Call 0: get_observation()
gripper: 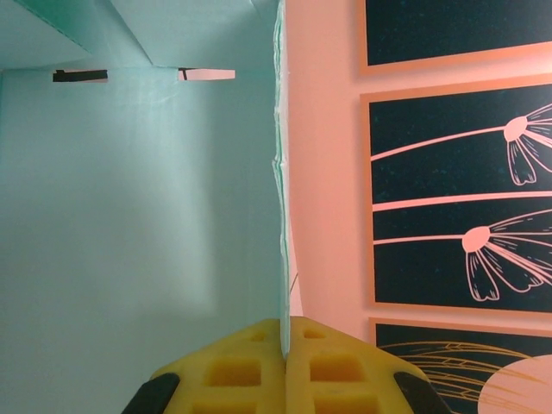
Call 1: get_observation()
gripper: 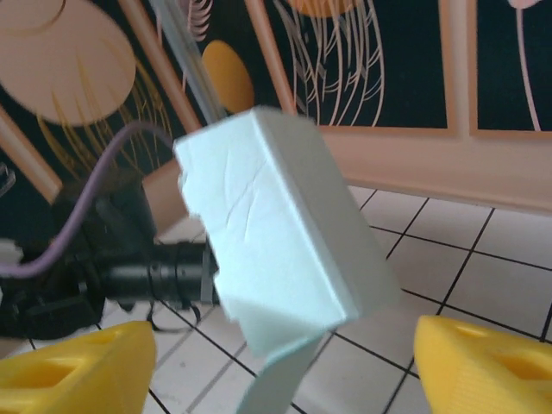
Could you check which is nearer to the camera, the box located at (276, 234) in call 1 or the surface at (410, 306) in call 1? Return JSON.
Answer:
{"estimate": "box located at (276, 234) in call 1"}
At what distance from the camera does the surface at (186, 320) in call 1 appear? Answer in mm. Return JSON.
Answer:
{"estimate_mm": 550}
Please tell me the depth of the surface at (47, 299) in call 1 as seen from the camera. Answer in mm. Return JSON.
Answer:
{"estimate_mm": 272}
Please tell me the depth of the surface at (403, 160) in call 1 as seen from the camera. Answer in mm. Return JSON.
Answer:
{"estimate_mm": 618}
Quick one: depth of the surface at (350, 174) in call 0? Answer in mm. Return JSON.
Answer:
{"estimate_mm": 468}
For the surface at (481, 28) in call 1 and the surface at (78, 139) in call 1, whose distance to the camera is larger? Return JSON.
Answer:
{"estimate": "surface at (78, 139) in call 1"}
